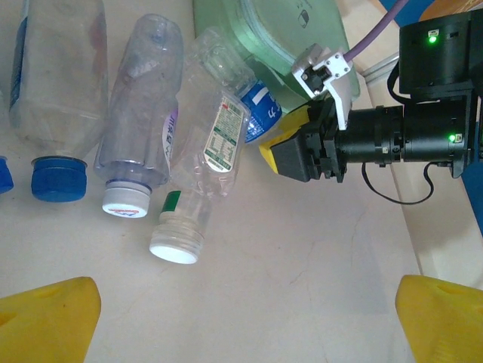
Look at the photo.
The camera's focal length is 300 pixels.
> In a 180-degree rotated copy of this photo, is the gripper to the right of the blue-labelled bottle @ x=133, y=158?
No
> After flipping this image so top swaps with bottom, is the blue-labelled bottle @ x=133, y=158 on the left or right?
Left
